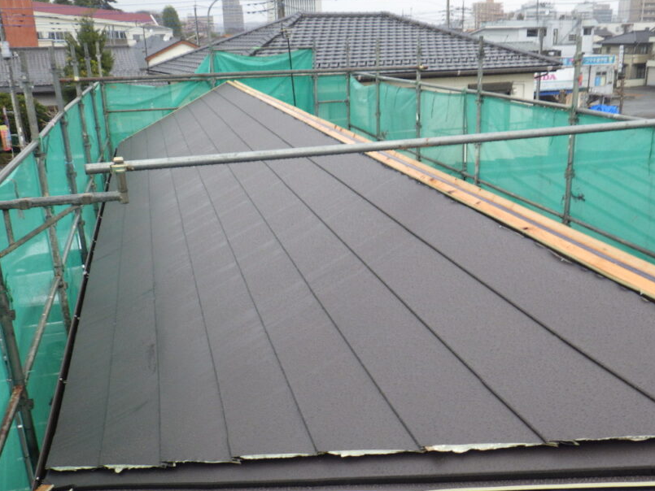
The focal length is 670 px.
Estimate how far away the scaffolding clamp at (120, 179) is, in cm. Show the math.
Edge pixels: (118, 156), (121, 202)
Actual size ≈ 21.3 cm
Apparent size = √((121 − 118)² + (202 − 156)²) = 46 px
Depth = focal length × actual size ÷ apparent size = 670 × 21.3 ÷ 46 = 310.2 cm
